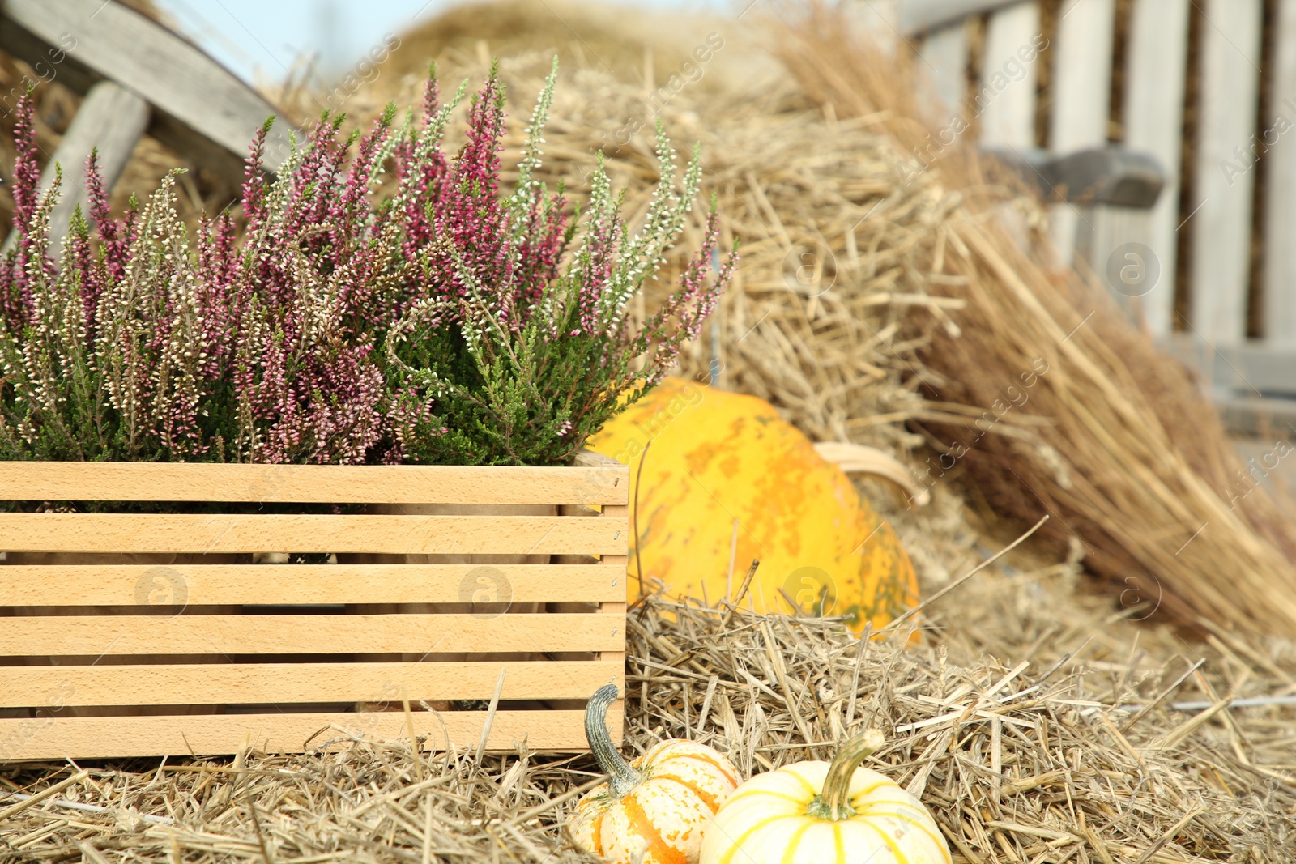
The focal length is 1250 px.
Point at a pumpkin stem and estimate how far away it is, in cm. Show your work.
Location: (606, 744)
Opposite edges: (595, 692), (624, 794)
Apparent span = √((624 - 595)² + (794 - 692)²) = 106 px
True span ≈ 5.8 cm
Depth = focal length × true span / apparent span = 1250 × 5.8 / 106 = 68.4 cm
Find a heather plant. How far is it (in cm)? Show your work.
Location: (535, 307)
Opposite edges: (433, 459), (658, 125)
Apparent span = √((658 - 433)² + (459 - 125)²) = 403 px
True span ≈ 24.1 cm
Depth = focal length × true span / apparent span = 1250 × 24.1 / 403 = 74.8 cm
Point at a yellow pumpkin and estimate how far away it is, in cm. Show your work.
Location: (765, 505)
Opposite edges: (609, 423), (910, 606)
Apparent span = √((910 - 609)² + (606 - 423)²) = 352 px
True span ≈ 26.7 cm
Depth = focal length × true span / apparent span = 1250 × 26.7 / 352 = 94.8 cm
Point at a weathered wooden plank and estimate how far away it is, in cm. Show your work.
Location: (1088, 175)
Opposite edges: (982, 151), (1160, 184)
Apparent span = √((1160 - 982)² + (184 - 151)²) = 181 px
True span ≈ 18.8 cm
Depth = focal length × true span / apparent span = 1250 × 18.8 / 181 = 129.8 cm
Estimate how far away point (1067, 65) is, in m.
1.56
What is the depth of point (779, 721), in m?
0.76
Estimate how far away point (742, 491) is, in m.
0.94
